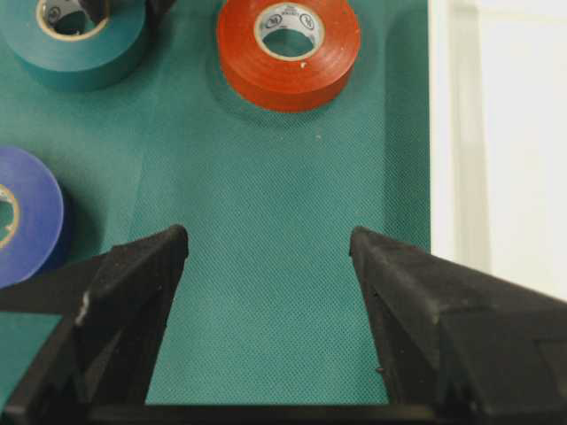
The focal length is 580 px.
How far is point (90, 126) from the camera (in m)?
0.29
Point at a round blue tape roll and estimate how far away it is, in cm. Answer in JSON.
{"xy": [95, 62], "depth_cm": 28.3}
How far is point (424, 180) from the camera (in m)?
0.29
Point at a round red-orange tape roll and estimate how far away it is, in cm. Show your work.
Position in the image: (278, 83)
Edges: (220, 56), (356, 56)
Size in pixels = 356 - 220 = 136 px
True size ≈ 6.9 cm
Depth = focal length * true size / size in pixels = 580 * 6.9 / 136 = 29.4 cm
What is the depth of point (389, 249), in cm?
12.7
